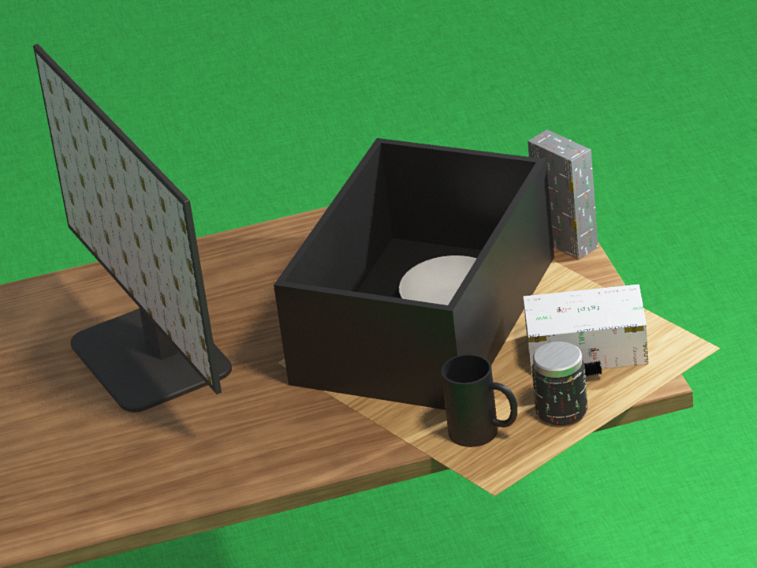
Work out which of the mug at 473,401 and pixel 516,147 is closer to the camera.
The mug at 473,401
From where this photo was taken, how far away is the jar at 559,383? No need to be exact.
Approx. 4.0 meters
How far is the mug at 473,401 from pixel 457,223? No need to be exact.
Approx. 0.5 meters
